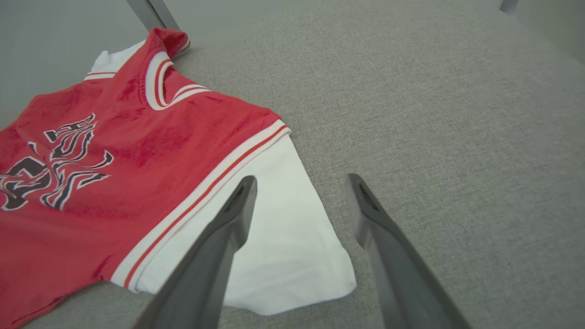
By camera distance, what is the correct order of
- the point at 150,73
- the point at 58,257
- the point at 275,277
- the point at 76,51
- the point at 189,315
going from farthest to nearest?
the point at 76,51, the point at 150,73, the point at 58,257, the point at 275,277, the point at 189,315

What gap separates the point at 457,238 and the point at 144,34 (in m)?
0.759

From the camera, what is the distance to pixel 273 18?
0.311m

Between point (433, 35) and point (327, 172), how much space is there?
192 millimetres

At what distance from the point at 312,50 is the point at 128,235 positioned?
241mm

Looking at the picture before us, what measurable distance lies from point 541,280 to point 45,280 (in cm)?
31.7

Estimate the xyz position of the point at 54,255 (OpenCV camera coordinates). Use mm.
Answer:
(-181, 70, 162)

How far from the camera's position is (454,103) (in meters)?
0.175

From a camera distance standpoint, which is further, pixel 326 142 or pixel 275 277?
pixel 326 142

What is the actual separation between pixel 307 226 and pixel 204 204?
7.8 centimetres

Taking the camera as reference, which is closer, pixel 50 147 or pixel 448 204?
pixel 448 204

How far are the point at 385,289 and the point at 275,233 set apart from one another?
0.301 feet

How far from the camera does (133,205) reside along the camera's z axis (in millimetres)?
173

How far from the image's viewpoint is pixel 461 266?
124 mm

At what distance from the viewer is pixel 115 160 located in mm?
203

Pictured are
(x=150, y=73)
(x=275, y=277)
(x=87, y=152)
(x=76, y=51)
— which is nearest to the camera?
(x=275, y=277)

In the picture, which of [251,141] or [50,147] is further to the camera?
[50,147]

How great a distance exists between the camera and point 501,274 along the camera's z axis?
4.61 inches

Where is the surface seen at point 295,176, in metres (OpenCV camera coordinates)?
(0.002, 0.009, 0.168)

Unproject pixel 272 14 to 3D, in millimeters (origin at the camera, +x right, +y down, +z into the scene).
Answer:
(-28, -210, 315)

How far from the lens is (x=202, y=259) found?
0.069 meters

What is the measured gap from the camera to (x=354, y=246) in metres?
0.139

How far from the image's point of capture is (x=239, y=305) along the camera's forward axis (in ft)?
0.444
